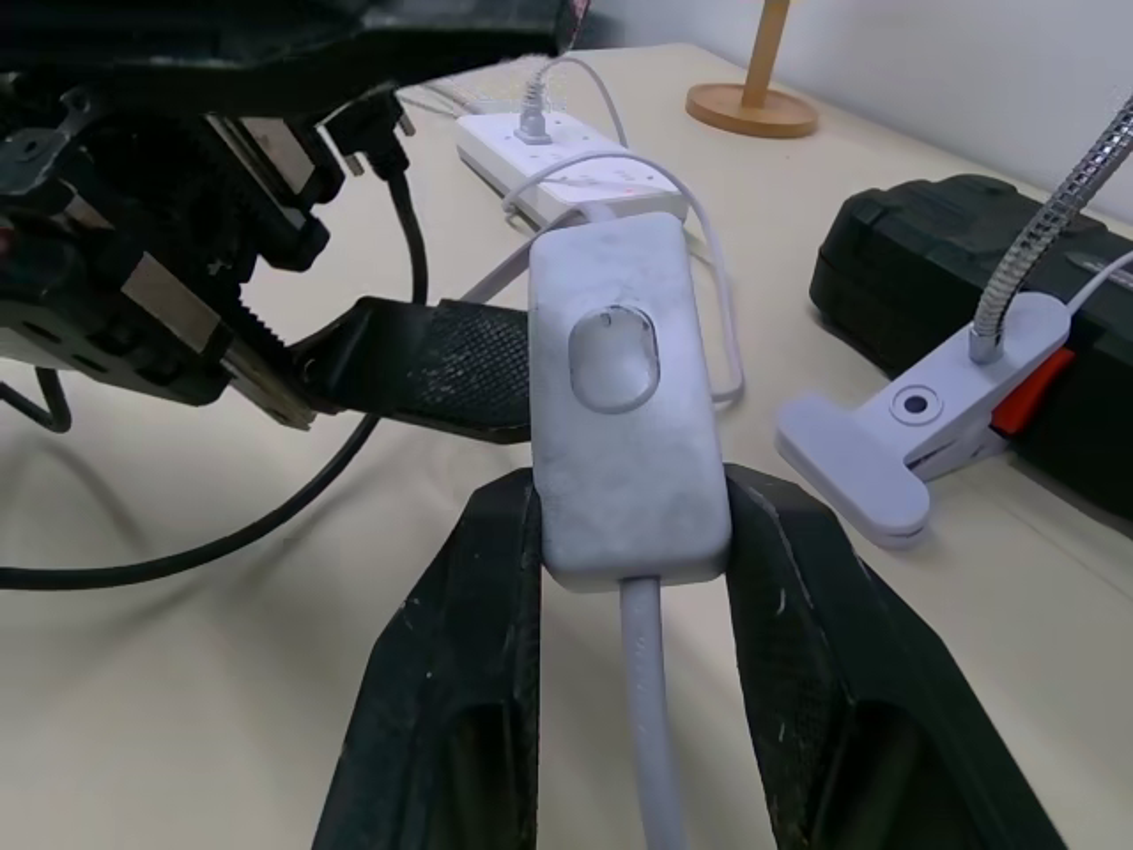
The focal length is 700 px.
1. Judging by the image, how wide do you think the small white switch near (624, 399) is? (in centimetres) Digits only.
1.2
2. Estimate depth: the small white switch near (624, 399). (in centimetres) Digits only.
9.4
